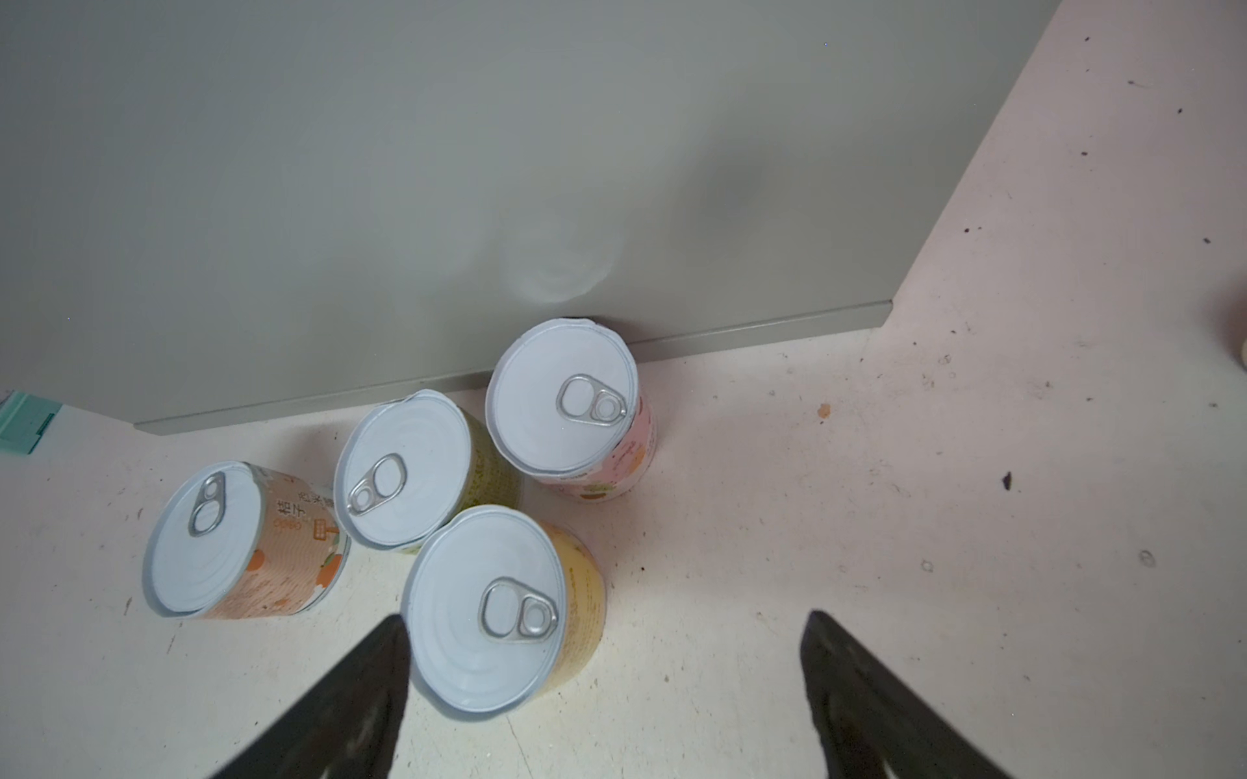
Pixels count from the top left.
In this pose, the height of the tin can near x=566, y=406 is 62 mm.
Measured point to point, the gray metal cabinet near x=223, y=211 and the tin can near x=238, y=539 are 156 mm apart.
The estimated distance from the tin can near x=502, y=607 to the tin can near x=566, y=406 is 83 mm.
